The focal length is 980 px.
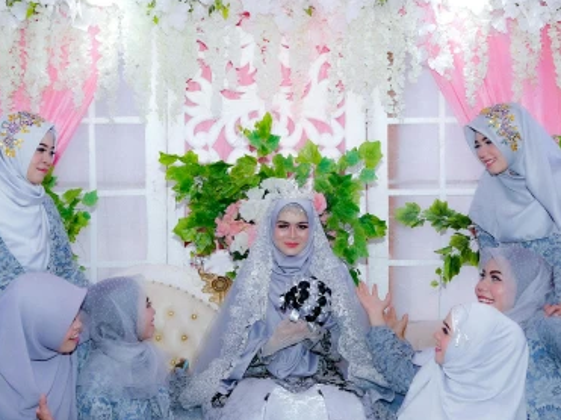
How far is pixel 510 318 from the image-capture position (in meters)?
3.57

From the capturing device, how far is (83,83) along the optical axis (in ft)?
19.1

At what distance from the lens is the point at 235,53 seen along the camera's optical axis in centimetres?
590

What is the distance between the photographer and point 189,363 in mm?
4903

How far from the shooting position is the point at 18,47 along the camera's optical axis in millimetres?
5814

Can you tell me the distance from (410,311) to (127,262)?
69.2 inches

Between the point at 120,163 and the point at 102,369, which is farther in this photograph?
the point at 120,163

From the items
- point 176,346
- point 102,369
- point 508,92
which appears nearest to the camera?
point 102,369

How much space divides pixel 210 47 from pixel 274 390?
259 centimetres

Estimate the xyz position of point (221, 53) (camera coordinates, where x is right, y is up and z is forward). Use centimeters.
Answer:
(-35, 92, 582)

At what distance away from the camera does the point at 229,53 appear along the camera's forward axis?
5.86 meters

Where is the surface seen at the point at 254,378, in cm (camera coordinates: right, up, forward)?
(-11, -71, 410)

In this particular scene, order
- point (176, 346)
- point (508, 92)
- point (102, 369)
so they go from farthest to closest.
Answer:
point (508, 92)
point (176, 346)
point (102, 369)

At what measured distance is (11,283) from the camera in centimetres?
377

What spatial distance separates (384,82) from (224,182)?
4.37 ft

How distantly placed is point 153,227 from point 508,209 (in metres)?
2.36

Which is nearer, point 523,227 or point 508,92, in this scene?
point 523,227

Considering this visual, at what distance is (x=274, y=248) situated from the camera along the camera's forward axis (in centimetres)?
431

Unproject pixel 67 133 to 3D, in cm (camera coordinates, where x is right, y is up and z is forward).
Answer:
(-127, 45, 585)

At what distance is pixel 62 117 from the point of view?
586 cm

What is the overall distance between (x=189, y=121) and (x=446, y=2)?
1.69 meters

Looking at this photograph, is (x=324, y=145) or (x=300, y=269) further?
(x=324, y=145)

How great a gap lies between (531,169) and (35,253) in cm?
215
